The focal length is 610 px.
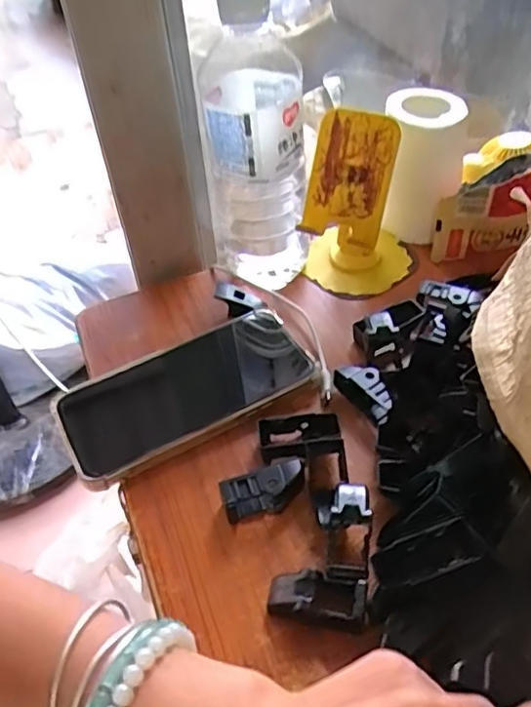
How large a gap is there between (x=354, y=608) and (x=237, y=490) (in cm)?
8.8

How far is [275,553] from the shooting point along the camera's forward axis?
1.120ft

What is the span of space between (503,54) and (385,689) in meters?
1.205

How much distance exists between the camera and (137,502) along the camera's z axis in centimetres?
36.5

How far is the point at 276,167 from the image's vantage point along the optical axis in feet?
1.370

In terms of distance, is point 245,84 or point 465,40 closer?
point 245,84

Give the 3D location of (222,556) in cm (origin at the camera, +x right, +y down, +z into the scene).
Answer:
(-2.4, 11.2, 34.2)

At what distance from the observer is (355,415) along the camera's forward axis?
41.2cm

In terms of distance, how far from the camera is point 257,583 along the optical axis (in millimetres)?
328

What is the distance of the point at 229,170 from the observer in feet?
1.390

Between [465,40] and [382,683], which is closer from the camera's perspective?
[382,683]

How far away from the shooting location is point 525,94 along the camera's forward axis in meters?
1.087

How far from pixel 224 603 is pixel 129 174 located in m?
0.307

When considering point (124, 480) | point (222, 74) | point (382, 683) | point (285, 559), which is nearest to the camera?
point (382, 683)

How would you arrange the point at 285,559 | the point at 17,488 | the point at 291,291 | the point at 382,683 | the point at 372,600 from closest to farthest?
the point at 382,683, the point at 372,600, the point at 285,559, the point at 291,291, the point at 17,488

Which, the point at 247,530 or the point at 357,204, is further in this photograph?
the point at 357,204

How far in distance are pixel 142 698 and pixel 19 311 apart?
3.332ft

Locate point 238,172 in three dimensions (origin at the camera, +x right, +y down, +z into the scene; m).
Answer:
(-0.019, -0.126, 0.425)

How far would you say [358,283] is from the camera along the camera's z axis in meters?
0.511

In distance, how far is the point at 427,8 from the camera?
1.233m

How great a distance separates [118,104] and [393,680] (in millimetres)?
400

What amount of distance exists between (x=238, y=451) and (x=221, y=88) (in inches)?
10.08

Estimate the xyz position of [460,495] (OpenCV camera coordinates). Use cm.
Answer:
(10.6, 7.8, 33.5)
